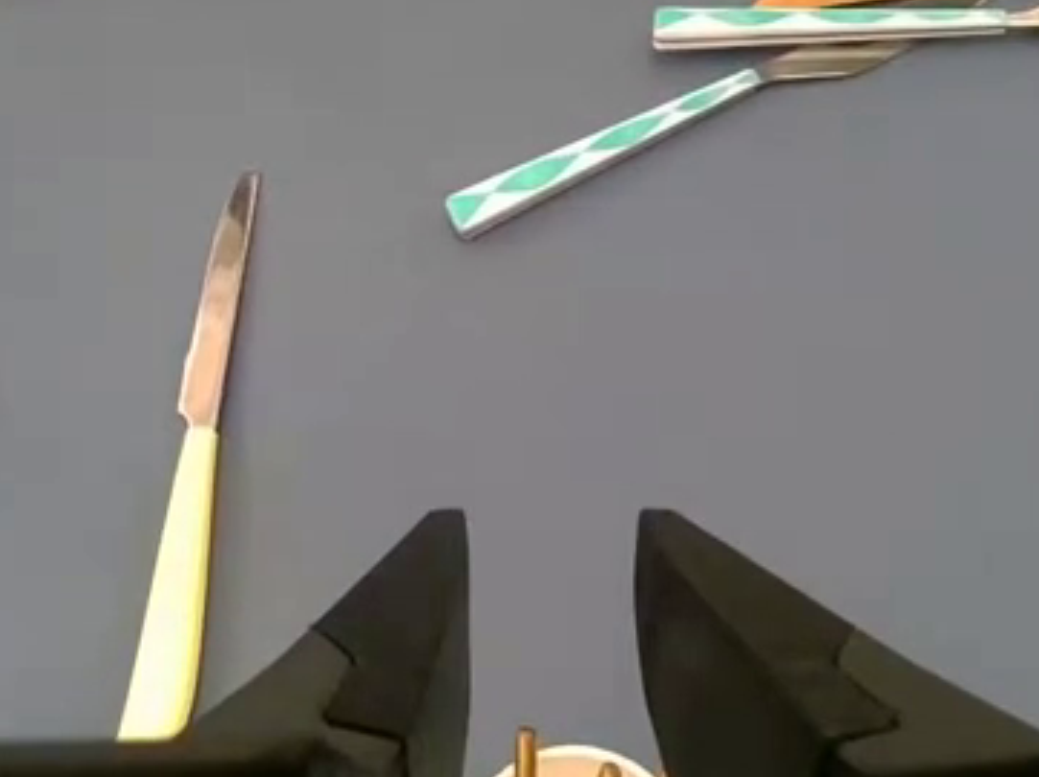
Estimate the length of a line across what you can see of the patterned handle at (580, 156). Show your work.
True size ≈ 11.9 cm
Opposite edges: (453, 220), (752, 71)
Size in pixels = √((752 − 453)² + (220 − 71)²) = 334 px
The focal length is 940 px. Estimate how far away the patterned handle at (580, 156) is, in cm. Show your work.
Depth = focal length × true size / size in pixels = 940 × 11.9 / 334 = 33.5 cm
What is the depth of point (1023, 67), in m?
0.318
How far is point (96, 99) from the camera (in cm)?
39.5
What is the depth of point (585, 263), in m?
0.325
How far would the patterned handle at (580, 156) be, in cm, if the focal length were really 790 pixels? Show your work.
Depth = focal length × true size / size in pixels = 790 × 11.9 / 334 = 28.1 cm
